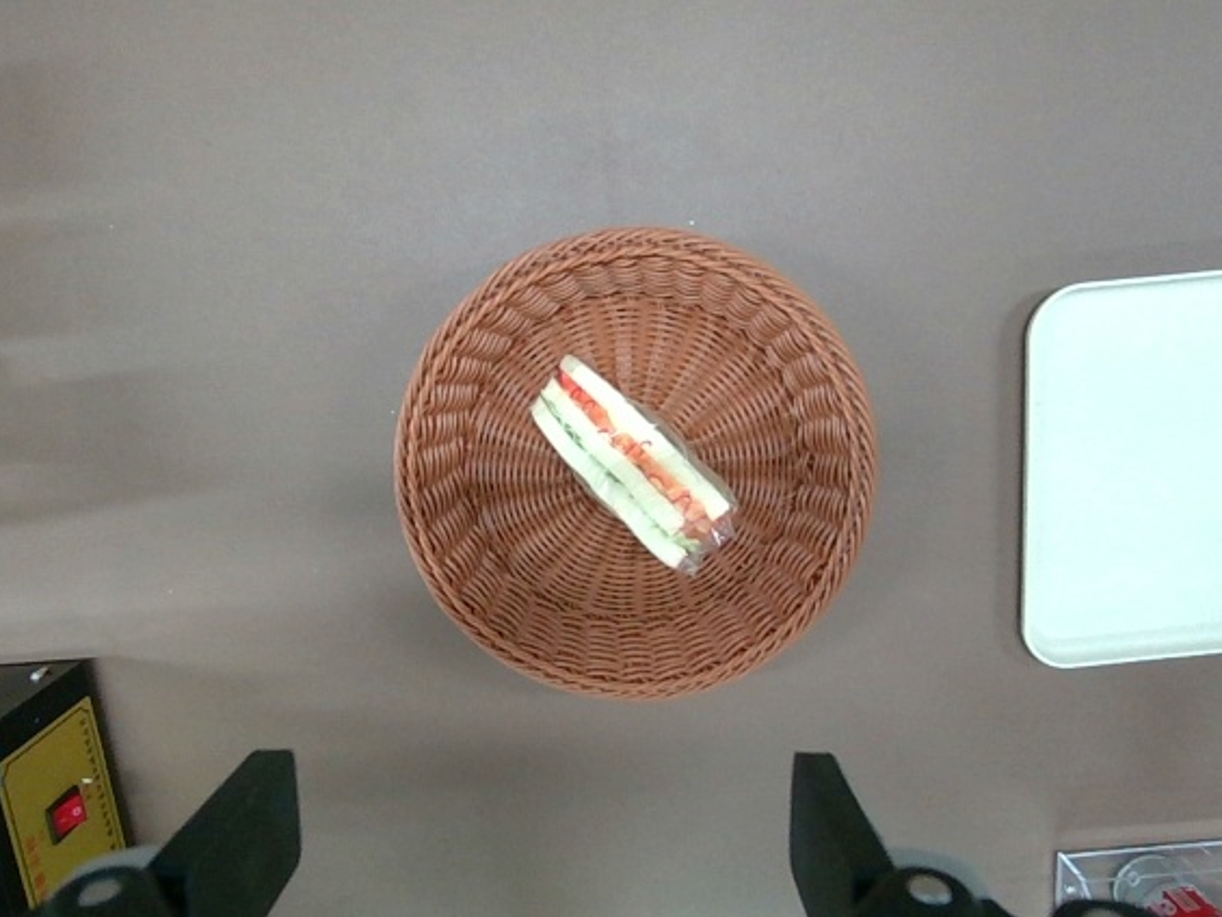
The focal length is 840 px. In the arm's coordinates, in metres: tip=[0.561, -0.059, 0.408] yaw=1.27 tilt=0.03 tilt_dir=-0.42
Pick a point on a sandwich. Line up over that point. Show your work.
Sandwich: at (634, 459)
Spot straight below the gripper: (591, 476)
Error right in the image ≈ 0.025 m
Error up in the image ≈ 0.011 m
Image right, in the arm's axes = (cos(yaw), sin(yaw)) = (cos(1.27), sin(1.27)) = (0.296, 0.955)
Image up, in the arm's axes = (-sin(yaw), cos(yaw)) = (-0.955, 0.296)
Move = error right * image right + error up * image up = 0.025 * (0.296, 0.955) + 0.011 * (-0.955, 0.296) = (-0.003, 0.027) m
New position = tip + move = (0.561, -0.059) + (-0.003, 0.027) = (0.558, -0.032) m
Length of the move = sqrt((-0.003)^2 + 0.027^2) = 0.027 m
Lined up before the move (within 0.02 m)? 0.027 >= 0.02, so no
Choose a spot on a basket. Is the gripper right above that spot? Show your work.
Basket: at (483, 574)
Spot straight below the gripper: (591, 476)
Error right in the image ≈ -0.073 m
Error up in the image ≈ -0.075 m
Image right, in the arm's axes = (cos(yaw), sin(yaw)) = (cos(1.27), sin(1.27)) = (0.296, 0.955)
Image up, in the arm's axes = (-sin(yaw), cos(yaw)) = (-0.955, 0.296)
Move = error right * image right + error up * image up = -0.073 * (0.296, 0.955) + (-0.075) * (-0.955, 0.296) = (0.050, -0.092) m
New position = tip + move = (0.561, -0.059) + (0.050, -0.092) = (0.611, -0.151) m
Length of the move = sqrt(0.050^2 + (-0.092)^2) = 0.105 m
Lined up (within 0.02 m)? 0.105 >= 0.02, so no
